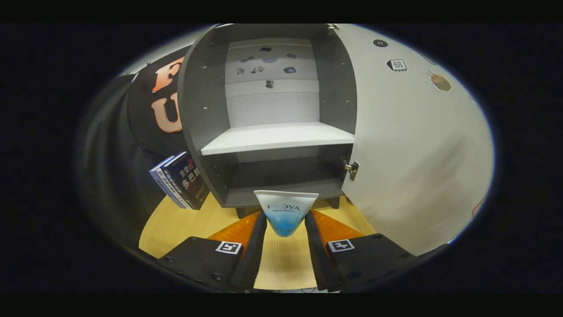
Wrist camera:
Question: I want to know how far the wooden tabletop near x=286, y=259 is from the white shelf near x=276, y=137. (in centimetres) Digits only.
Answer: 38.9

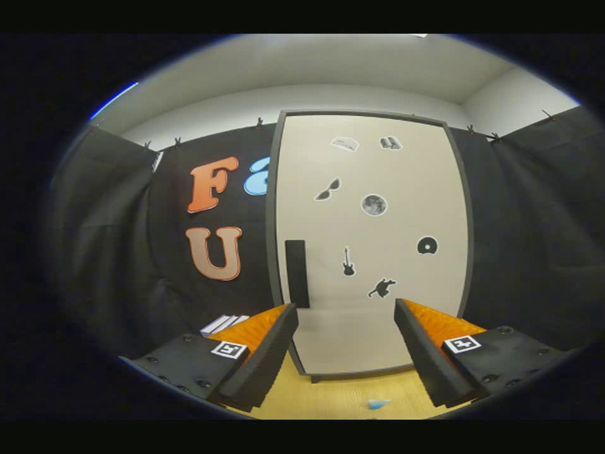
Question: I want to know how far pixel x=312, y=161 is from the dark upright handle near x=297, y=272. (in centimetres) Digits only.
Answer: 22.4

